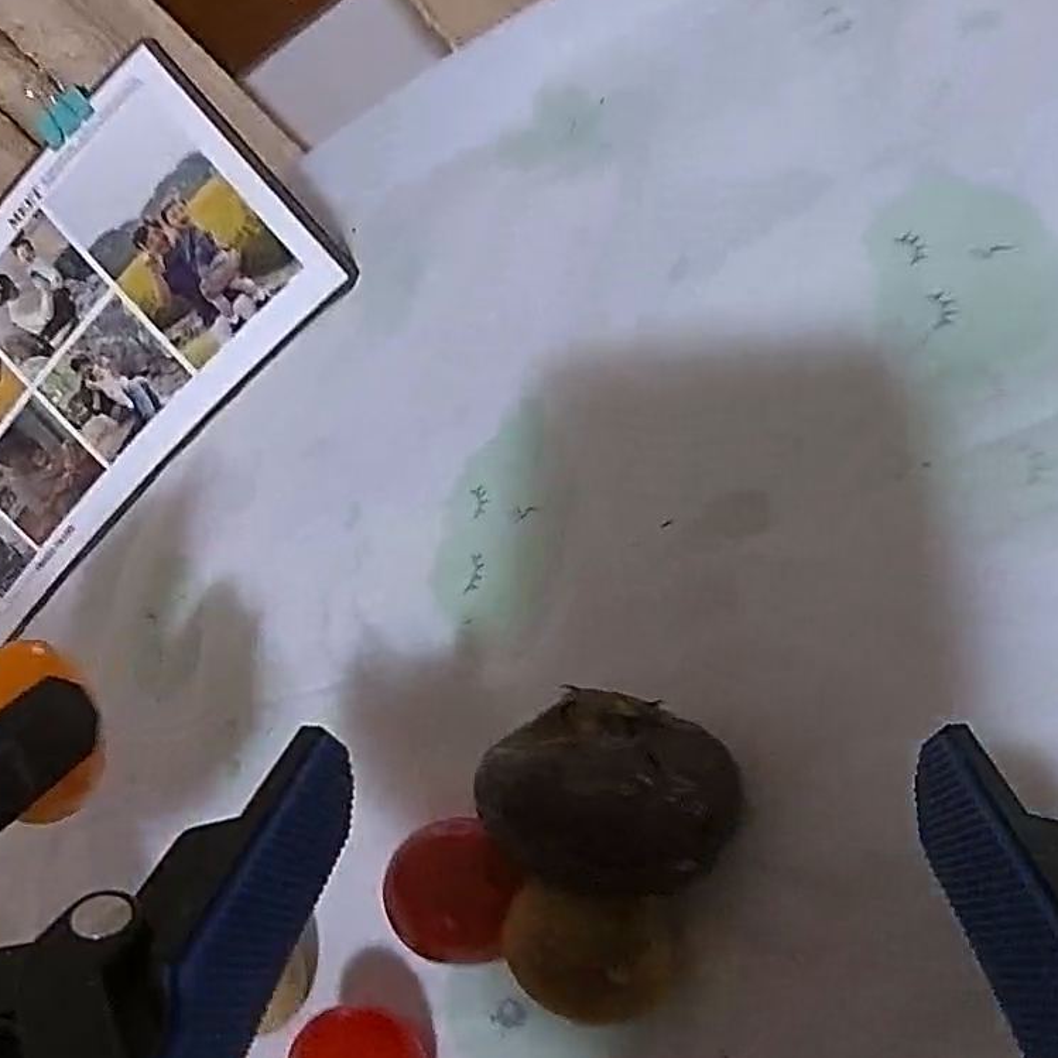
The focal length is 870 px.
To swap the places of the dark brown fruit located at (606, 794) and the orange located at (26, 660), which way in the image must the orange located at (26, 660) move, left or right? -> right
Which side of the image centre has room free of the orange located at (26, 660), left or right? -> right
